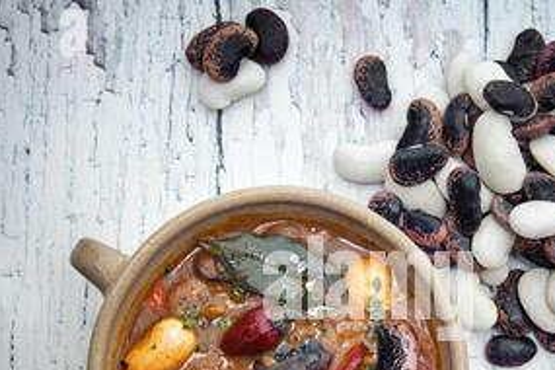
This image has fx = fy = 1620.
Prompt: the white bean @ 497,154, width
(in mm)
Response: Maybe 15 mm.

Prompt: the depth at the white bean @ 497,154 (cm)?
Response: About 52.7 cm.

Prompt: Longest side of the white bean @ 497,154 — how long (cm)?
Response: 2.7 cm.

